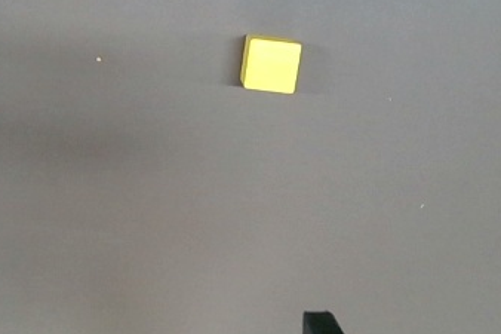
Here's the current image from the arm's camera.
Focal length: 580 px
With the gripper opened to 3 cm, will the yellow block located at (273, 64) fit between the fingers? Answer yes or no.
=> no
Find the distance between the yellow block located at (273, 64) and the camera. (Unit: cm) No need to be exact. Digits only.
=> 56
